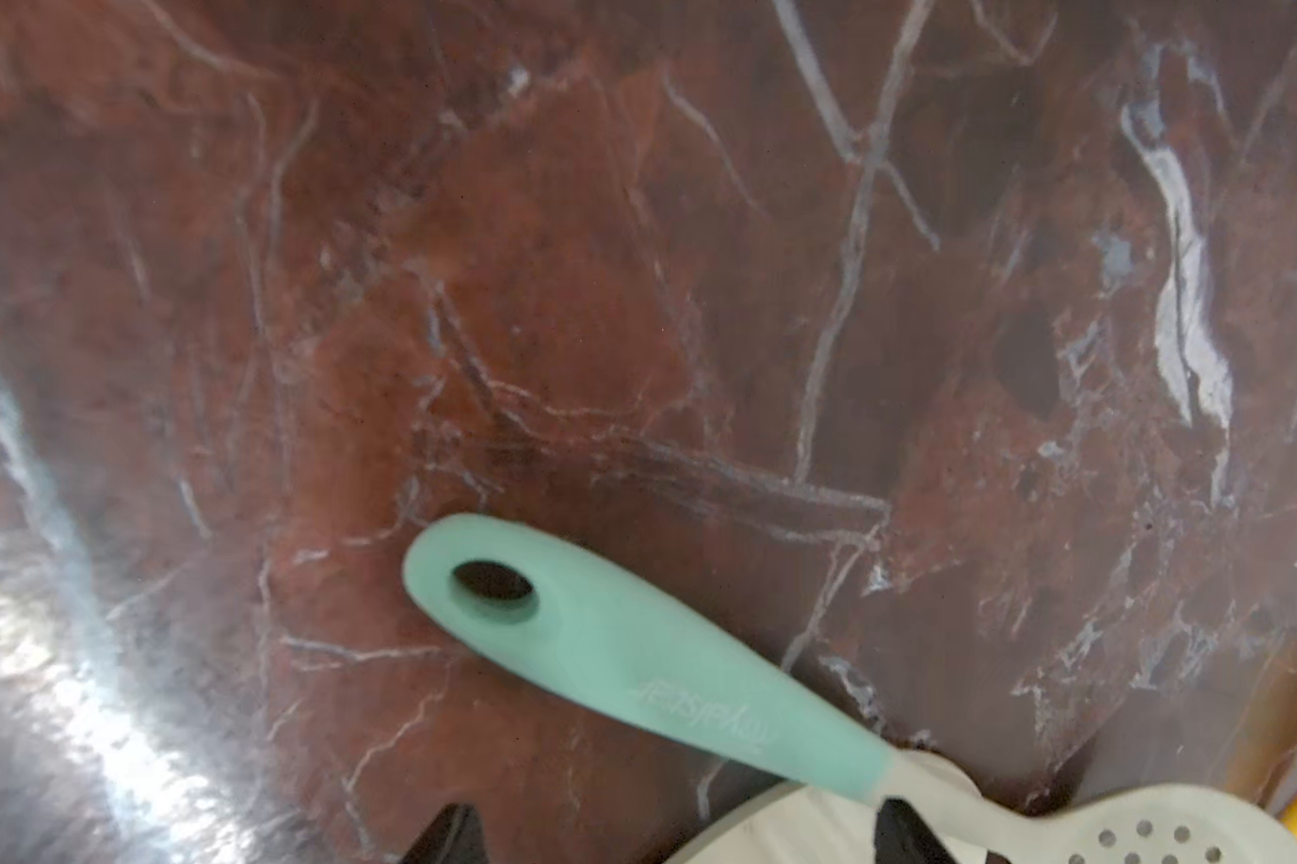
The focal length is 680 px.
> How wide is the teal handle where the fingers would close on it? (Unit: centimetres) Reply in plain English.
The real-world width of the teal handle is close to 2.2 cm.
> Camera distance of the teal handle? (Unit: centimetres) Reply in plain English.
The teal handle appears at a camera distance of 10.7 cm.
